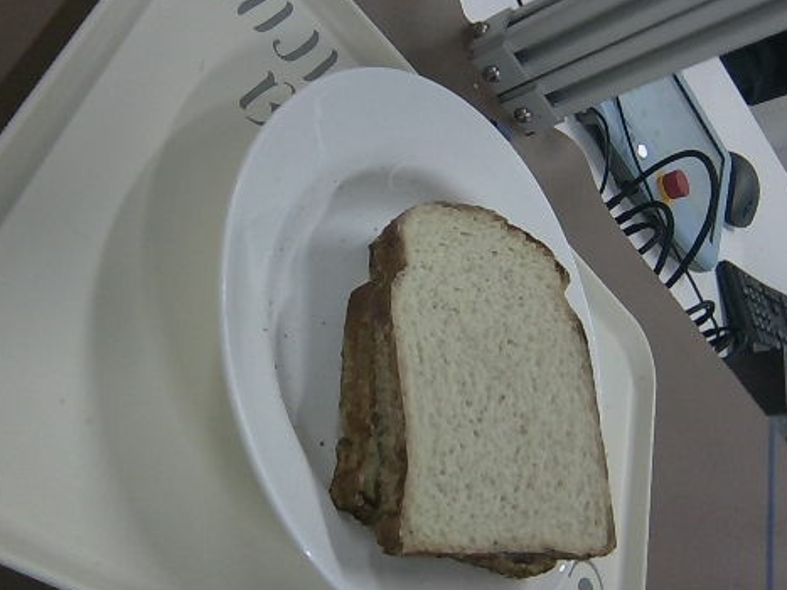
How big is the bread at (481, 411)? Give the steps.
True size: about 13.9 cm
Edge pixels: (468, 561), (499, 217)
Size in the image = sqrt((499 - 468)^2 + (561 - 217)^2) = 345 px
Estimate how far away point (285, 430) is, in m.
0.272
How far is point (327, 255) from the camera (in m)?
0.315
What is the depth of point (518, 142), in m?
0.455
